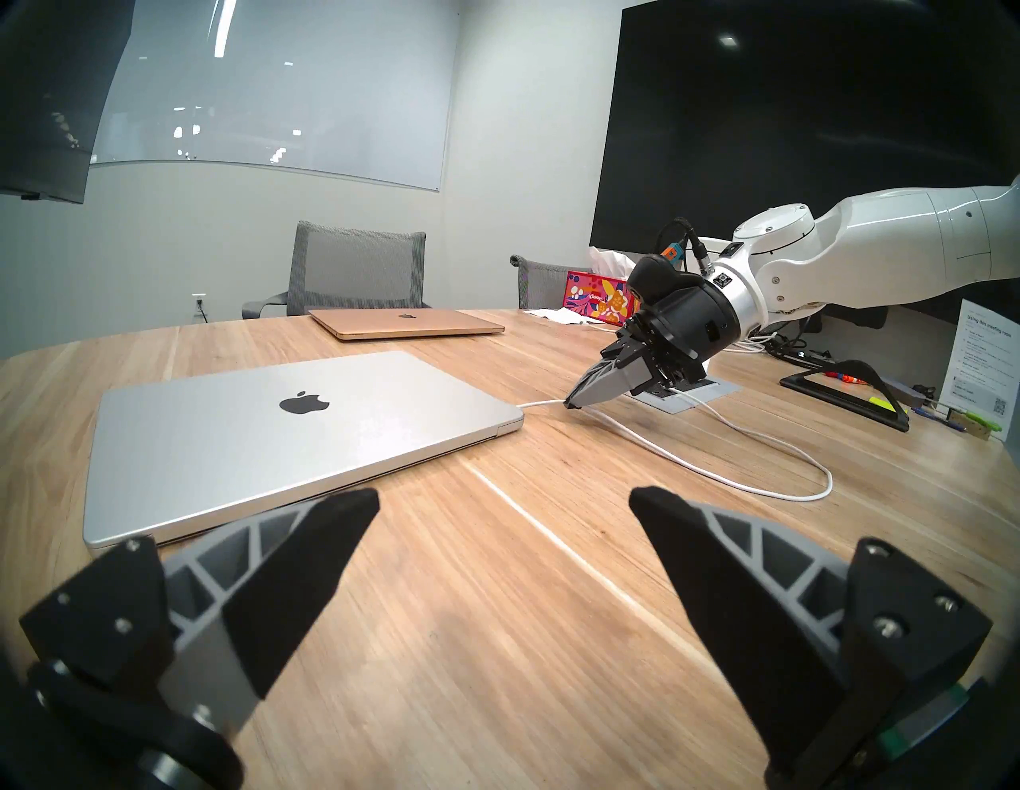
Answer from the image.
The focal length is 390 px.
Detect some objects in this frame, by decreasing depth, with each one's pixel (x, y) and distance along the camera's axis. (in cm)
1. whiteboard: [361, 88], 196.7 cm
2. gray mesh chair: [331, 267], 129.3 cm
3. gray mesh chair: [540, 286], 116.9 cm
4. colorful red box: [607, 300], 101.6 cm
5. rose gold laptop: [345, 324], 59.2 cm
6. silver laptop: [170, 460], 21.1 cm

